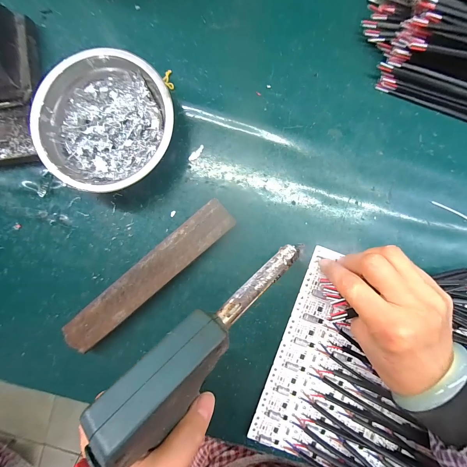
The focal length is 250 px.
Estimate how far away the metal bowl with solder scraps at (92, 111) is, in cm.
24.3
